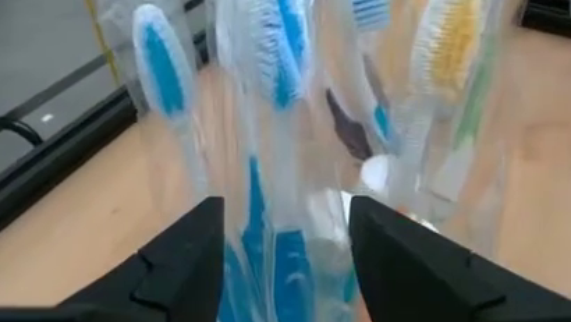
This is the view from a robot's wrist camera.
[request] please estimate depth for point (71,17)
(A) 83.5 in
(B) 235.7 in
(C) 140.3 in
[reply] A
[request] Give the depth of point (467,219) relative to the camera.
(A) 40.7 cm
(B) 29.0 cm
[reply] B
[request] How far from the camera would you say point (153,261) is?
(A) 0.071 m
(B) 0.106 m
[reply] A
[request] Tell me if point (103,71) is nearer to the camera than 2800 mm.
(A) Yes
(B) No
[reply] A
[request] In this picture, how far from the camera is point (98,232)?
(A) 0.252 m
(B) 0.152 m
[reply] A
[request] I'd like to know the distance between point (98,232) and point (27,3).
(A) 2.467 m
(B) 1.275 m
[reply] A
